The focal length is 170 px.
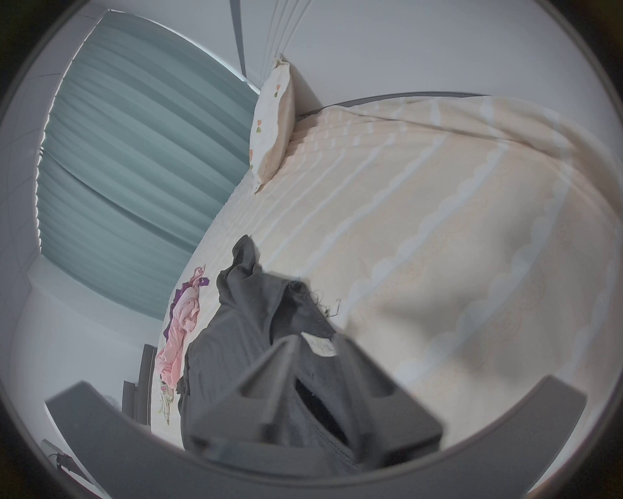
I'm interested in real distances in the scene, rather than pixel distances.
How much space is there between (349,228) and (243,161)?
58.37 inches

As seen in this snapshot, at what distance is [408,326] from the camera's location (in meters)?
0.106

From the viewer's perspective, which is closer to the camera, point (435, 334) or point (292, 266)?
point (435, 334)

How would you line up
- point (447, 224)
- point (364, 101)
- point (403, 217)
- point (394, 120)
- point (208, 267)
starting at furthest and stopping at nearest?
point (208, 267) → point (364, 101) → point (394, 120) → point (403, 217) → point (447, 224)

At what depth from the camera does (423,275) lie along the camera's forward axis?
115 mm

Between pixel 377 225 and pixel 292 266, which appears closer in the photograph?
pixel 377 225

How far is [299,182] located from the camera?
358mm

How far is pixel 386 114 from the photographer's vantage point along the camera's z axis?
0.228m

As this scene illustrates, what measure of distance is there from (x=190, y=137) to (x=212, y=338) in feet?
4.959

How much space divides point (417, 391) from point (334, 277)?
0.123 m

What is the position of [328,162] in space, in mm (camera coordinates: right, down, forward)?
(35, -175, 313)

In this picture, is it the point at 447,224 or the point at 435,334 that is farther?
the point at 447,224

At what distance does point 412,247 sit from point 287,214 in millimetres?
235

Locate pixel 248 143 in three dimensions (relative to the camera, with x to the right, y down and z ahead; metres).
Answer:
(-0.532, -0.904, 1.243)

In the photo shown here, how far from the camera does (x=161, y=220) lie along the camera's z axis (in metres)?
1.292

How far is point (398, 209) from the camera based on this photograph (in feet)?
0.526

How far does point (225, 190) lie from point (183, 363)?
54.70 inches

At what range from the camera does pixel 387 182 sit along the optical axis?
7.41 inches

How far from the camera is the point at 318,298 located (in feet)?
0.570

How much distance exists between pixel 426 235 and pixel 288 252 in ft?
0.598

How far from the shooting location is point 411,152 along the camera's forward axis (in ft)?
0.595

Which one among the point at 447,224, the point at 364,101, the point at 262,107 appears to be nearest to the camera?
the point at 447,224

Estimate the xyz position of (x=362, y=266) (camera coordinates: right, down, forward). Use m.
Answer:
(0.050, 0.016, 0.159)
